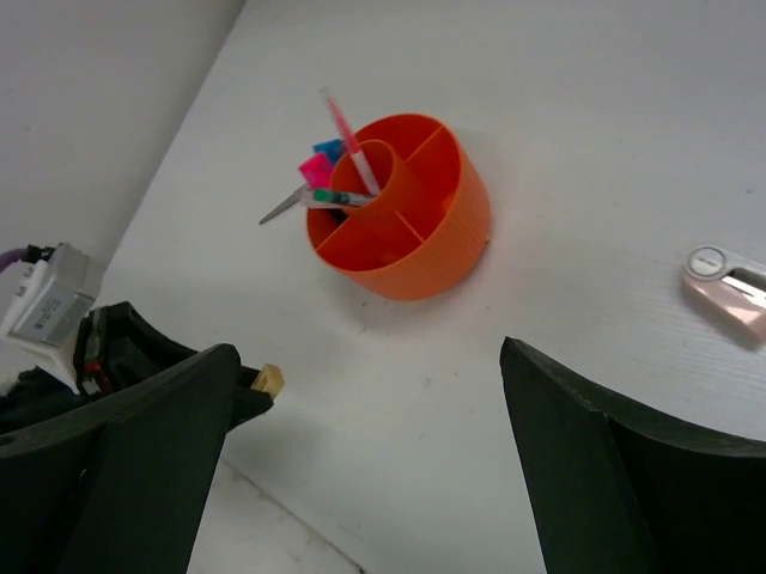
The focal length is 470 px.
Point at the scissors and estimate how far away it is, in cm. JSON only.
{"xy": [283, 208], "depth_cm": 58.9}
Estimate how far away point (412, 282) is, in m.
0.38
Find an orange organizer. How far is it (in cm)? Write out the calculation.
Position in the image: (439, 227)
Edge pixels: (360, 284), (455, 137)
Size in the image = sqrt((455 - 360)^2 + (284 - 137)^2) = 175 px
Real size ≈ 13.9 cm
Distance = focal length * real size / size in the image = 470 * 13.9 / 175 = 37.3 cm
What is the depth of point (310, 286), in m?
0.52
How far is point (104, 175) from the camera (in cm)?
77.2
